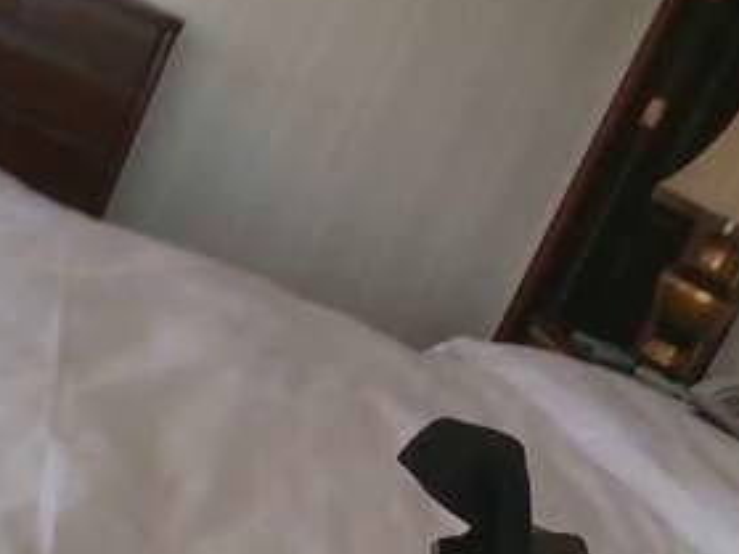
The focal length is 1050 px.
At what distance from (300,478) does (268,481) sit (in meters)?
0.038

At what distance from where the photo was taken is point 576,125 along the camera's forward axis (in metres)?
3.838

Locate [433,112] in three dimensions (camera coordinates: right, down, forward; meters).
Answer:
(0.230, -0.571, 3.679)

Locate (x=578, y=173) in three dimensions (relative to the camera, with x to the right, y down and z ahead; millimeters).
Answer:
(779, -379, 3842)

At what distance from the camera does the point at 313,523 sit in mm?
840

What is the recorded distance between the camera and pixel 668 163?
12.372ft

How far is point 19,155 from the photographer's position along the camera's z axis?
113.97 inches

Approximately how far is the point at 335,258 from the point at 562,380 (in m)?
2.115

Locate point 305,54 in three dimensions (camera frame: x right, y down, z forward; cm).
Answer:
(-20.2, -73.2, 350.8)

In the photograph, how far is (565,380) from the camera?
5.535 ft

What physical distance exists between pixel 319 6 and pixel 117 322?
101.51 inches

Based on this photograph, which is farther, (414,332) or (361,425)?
(414,332)

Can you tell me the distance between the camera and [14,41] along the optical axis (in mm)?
2811

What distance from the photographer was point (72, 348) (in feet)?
3.116

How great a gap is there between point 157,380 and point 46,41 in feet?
6.886

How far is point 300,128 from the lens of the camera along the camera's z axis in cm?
357.4

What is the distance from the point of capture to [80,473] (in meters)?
0.737

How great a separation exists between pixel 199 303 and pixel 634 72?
2817 mm

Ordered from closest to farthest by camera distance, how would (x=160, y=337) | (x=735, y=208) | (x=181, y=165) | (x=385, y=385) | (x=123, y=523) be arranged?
(x=123, y=523), (x=160, y=337), (x=385, y=385), (x=735, y=208), (x=181, y=165)

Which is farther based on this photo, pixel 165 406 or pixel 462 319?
pixel 462 319

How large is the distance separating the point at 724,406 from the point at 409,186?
1.660m

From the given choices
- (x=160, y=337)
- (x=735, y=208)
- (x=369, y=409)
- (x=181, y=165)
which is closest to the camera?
(x=160, y=337)
